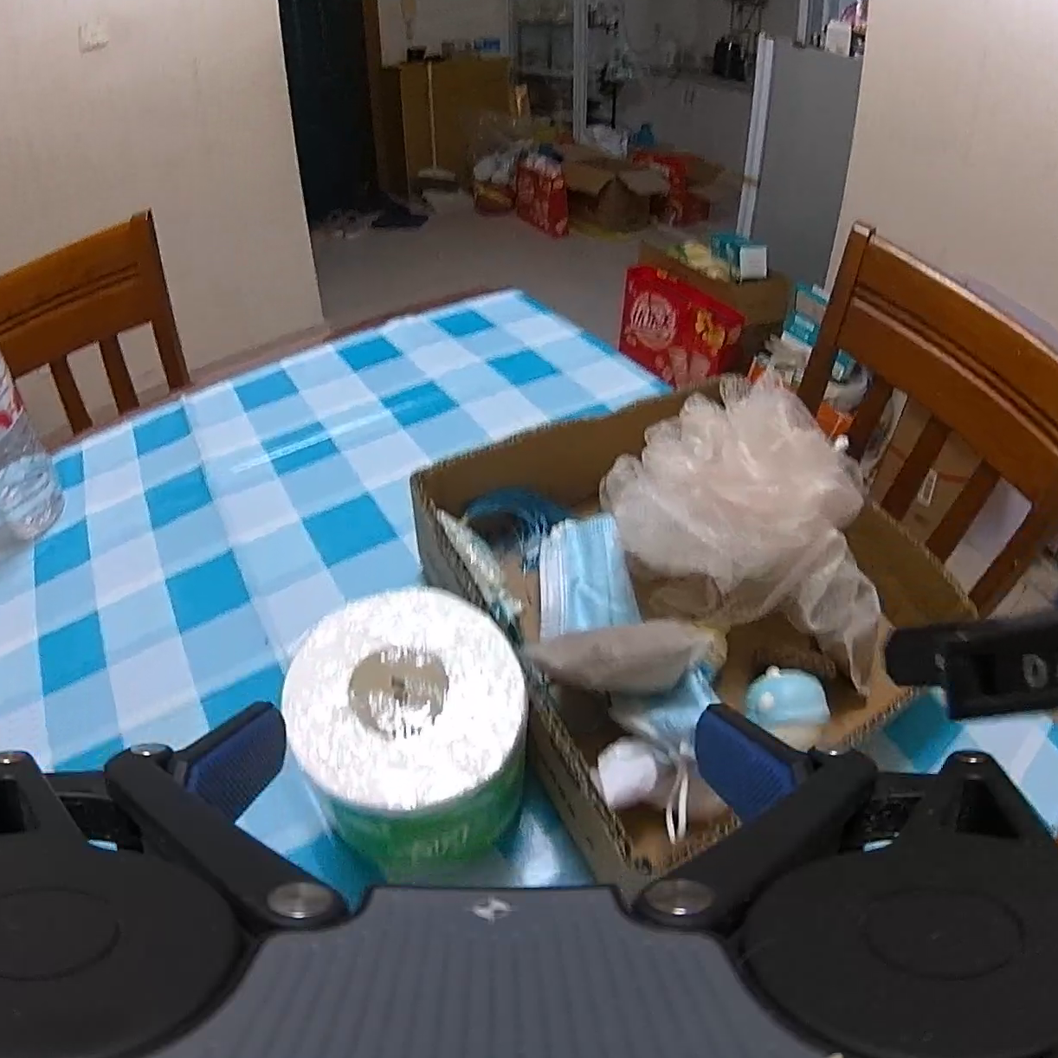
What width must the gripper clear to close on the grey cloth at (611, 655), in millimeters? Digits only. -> 32
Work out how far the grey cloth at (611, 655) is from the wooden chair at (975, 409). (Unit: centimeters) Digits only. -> 56.7
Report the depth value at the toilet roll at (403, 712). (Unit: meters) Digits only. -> 0.241
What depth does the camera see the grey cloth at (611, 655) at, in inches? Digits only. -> 10.9
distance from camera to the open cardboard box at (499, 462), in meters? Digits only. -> 0.387
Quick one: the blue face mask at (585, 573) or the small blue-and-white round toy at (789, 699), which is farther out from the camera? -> blue face mask
